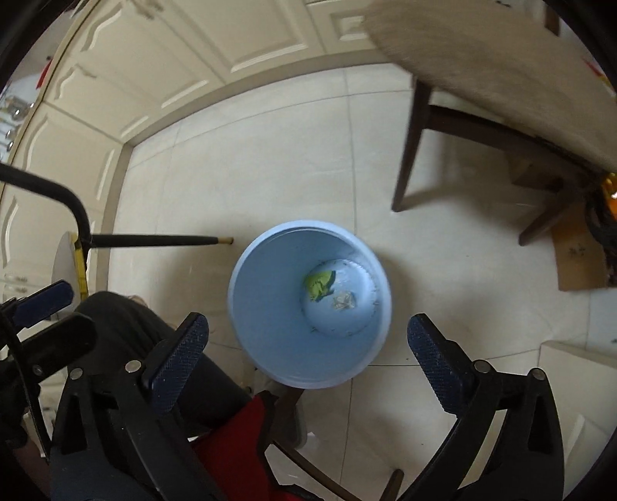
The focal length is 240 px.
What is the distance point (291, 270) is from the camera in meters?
0.527

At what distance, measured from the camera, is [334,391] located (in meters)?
0.565

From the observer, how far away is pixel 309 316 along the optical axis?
0.582 m

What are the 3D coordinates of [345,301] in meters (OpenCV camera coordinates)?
(0.093, 0.128, 0.561)

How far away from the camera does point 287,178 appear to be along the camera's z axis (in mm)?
703

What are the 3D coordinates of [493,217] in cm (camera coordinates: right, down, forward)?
(51.2, -8.7, 50.3)

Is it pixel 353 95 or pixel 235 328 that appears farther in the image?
pixel 353 95

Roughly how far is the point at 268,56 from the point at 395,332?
3.213 ft

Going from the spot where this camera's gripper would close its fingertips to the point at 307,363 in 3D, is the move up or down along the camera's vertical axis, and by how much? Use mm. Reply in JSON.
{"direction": "down", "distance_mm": 181}

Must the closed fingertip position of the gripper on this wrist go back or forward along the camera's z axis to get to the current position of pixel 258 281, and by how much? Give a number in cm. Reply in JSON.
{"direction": "forward", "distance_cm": 31.1}

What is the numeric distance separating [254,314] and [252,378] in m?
0.359

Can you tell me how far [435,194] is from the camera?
1.850ft

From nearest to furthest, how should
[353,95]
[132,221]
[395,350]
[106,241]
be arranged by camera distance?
1. [106,241]
2. [395,350]
3. [353,95]
4. [132,221]

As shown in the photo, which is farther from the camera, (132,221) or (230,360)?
(132,221)

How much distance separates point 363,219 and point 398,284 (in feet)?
0.631

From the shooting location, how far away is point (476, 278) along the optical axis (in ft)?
1.645

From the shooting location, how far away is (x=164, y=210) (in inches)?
34.05

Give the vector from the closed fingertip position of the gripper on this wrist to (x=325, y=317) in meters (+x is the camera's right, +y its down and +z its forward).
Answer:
(0.045, 0.134, 0.443)

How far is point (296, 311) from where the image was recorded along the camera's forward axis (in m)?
0.565

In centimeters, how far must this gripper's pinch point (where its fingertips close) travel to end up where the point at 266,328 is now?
34.5

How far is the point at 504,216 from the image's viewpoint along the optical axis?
1.611 feet

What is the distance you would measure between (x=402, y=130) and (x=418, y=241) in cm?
33.7

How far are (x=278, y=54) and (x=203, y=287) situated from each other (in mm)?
867

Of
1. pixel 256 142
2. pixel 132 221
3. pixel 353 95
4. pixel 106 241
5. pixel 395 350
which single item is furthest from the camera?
pixel 132 221

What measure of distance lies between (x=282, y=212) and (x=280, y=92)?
0.502 meters

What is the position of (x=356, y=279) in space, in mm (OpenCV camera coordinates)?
(119, 74, 555)

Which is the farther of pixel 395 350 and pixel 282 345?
pixel 395 350
